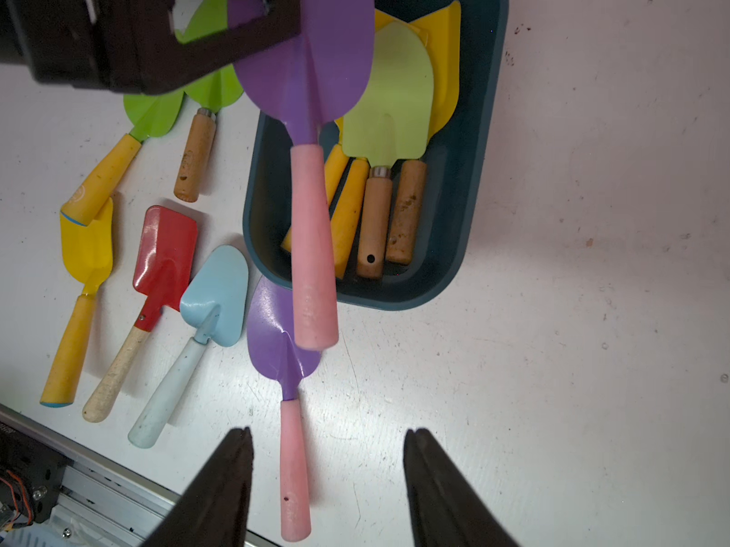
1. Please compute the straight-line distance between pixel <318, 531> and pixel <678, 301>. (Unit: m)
0.350 meters
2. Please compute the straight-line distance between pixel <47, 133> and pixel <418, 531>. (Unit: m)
0.506 meters
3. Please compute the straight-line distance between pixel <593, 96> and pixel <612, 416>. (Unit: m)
0.243 meters
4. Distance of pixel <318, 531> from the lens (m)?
0.281 meters
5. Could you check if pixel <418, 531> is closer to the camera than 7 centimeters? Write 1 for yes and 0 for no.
0
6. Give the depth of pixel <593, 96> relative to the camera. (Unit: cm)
27.4 centimeters
